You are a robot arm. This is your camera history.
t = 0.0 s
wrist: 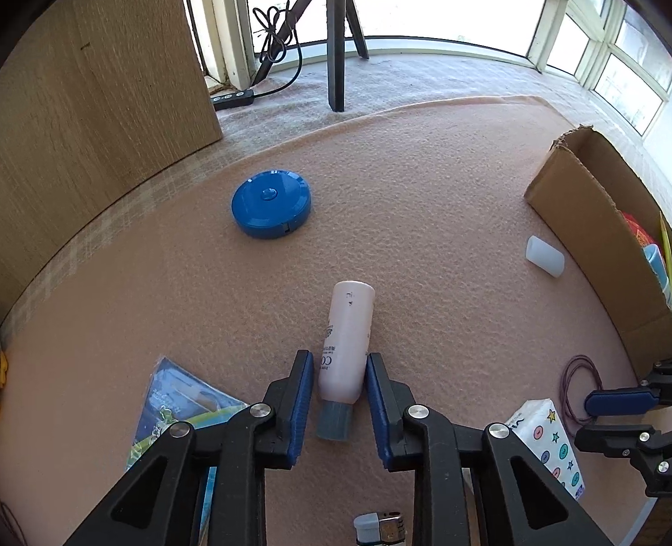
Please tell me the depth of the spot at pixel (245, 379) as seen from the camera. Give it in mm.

Somewhere near 123 millimeters.

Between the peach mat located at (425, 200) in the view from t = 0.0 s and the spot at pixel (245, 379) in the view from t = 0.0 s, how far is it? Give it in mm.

It comes to 158 millimeters.

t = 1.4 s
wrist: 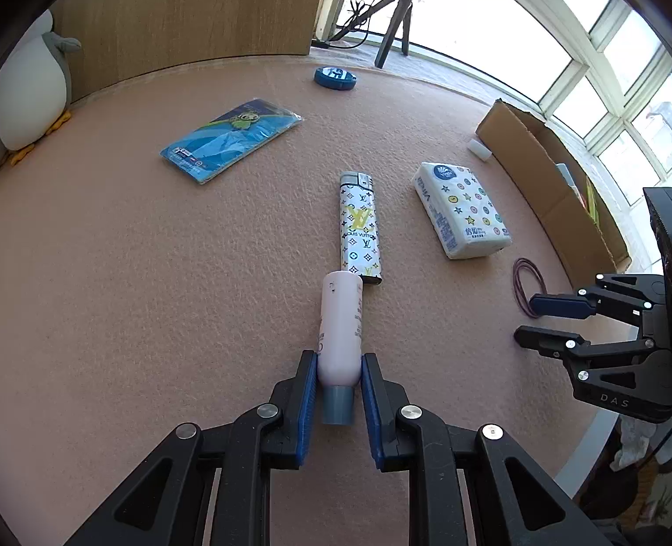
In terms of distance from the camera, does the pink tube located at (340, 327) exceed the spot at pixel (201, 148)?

Nope.

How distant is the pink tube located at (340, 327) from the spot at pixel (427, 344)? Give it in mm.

Somewhere around 62 millimeters.

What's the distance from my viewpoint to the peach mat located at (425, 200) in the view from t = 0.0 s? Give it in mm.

About 176 millimeters from the camera.

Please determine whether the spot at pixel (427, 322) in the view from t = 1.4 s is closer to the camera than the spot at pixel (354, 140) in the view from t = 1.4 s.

Yep.

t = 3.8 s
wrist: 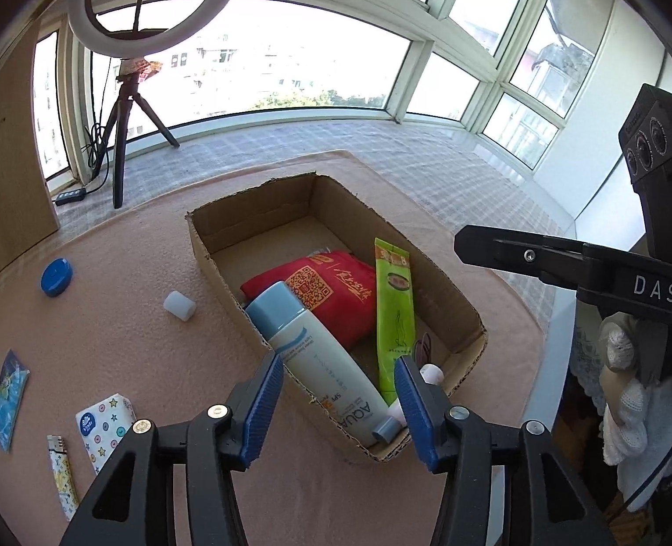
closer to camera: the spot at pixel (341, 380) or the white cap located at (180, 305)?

The spot at pixel (341, 380) is closer to the camera.

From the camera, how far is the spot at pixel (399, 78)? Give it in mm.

I'd say 717 millimeters.

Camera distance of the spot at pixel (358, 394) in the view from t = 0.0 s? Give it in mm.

Roughly 110 millimeters.

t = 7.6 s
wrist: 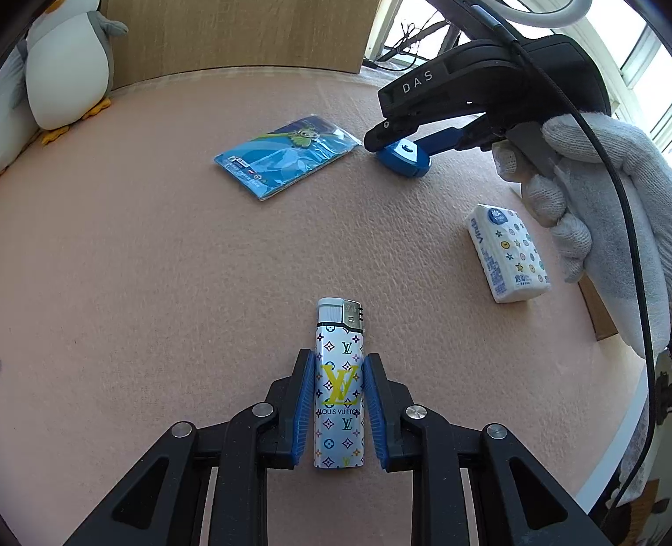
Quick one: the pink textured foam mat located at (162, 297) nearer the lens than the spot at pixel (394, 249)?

Yep.

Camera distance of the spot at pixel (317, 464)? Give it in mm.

That's 97 millimeters.

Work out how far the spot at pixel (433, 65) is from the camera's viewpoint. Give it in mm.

Maybe 104 millimeters.

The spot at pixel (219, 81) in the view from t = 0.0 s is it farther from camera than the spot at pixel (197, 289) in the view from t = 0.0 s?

Yep.

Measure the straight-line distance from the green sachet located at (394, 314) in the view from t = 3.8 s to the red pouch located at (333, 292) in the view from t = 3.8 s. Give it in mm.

Around 57 millimeters, point to point.

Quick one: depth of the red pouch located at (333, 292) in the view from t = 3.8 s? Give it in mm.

I'd estimate 222 millimeters.

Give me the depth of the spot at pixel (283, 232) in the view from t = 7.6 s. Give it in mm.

Close to 159 millimeters.

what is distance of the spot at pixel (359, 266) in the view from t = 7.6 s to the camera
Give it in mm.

It's 160 millimeters away.

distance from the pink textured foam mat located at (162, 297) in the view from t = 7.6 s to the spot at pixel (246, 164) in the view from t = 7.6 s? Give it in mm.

They're about 106 millimeters apart.

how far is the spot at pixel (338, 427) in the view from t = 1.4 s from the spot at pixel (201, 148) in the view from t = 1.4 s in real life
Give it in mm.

Straight line: 204 millimeters.

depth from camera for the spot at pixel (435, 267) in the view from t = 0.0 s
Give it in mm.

The camera is 151 millimeters from the spot at pixel (435, 267) in the view from t = 0.0 s.

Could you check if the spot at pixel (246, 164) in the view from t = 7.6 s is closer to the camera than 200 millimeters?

Yep.

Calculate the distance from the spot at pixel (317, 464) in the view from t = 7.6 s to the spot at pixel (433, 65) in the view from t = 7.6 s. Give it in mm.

My estimate is 202 millimeters.

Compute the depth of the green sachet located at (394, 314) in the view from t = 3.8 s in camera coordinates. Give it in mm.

228 millimeters, roughly.

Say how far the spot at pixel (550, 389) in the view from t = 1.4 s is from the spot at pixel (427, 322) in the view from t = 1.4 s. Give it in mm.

137 millimeters

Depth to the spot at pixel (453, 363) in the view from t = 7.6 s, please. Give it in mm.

Estimated at 144 millimeters.

